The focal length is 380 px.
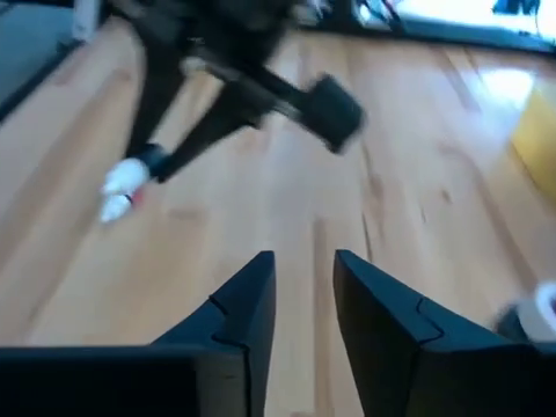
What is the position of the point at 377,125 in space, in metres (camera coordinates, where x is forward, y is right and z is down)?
(0.435, 0.115, -0.096)

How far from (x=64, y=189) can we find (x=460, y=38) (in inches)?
25.28

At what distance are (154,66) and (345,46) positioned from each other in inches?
17.53

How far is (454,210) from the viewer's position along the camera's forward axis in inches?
13.65

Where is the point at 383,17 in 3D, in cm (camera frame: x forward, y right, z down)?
(62.4, 17.7, -31.8)

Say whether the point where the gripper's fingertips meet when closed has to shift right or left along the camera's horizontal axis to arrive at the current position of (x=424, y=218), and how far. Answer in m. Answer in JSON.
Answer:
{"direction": "right", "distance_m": 0.121}

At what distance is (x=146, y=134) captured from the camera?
22.5 centimetres

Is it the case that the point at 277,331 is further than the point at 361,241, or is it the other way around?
the point at 361,241

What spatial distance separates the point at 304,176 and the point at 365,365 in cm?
28.8

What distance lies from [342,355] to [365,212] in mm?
134

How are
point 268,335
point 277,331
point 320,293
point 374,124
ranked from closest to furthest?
point 268,335 → point 277,331 → point 320,293 → point 374,124

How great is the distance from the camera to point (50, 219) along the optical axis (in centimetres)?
29.9

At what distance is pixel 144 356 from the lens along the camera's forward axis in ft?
0.115

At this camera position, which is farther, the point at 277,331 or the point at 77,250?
the point at 77,250

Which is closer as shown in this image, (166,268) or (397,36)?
(166,268)

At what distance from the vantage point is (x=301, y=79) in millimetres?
500

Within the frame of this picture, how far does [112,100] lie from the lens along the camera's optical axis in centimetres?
42.5

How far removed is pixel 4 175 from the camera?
0.328 meters

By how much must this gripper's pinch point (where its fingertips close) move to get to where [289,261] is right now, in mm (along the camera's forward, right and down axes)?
(182, -2, 23)

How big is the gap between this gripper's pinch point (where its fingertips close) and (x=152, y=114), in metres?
0.159

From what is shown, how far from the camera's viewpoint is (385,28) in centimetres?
61.4

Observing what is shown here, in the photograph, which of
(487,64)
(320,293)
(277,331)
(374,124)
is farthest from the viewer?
(487,64)

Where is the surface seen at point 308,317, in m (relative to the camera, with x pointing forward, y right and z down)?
(0.259, 0.021, 0.075)

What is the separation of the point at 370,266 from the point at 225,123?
0.493 ft

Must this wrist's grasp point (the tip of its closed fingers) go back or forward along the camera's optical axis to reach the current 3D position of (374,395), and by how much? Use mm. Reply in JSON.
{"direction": "back", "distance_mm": 32}

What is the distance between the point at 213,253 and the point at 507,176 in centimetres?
31.2

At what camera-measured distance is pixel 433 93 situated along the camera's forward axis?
1.654ft
